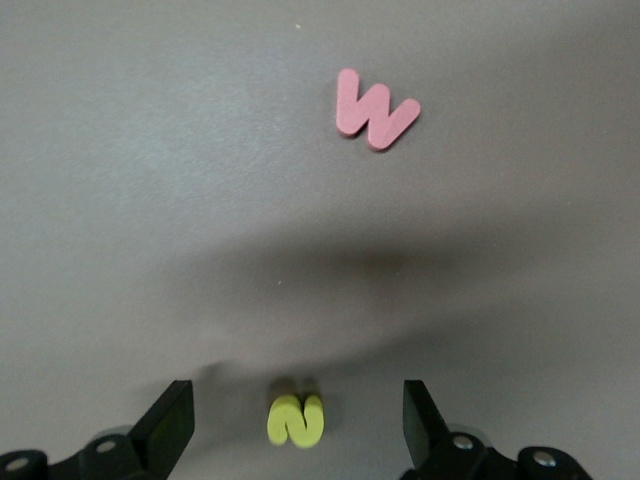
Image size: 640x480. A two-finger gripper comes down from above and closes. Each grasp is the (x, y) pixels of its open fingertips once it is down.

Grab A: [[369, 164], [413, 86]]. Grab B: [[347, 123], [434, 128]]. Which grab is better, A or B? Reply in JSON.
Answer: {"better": "A", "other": "slips"}

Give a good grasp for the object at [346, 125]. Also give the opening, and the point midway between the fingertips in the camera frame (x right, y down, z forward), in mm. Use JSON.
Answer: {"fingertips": [[344, 166], [393, 64]], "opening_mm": 46, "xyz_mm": [19, -53, 161]}

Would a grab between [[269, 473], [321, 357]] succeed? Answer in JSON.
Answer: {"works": true}

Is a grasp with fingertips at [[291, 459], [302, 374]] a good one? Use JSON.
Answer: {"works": true}

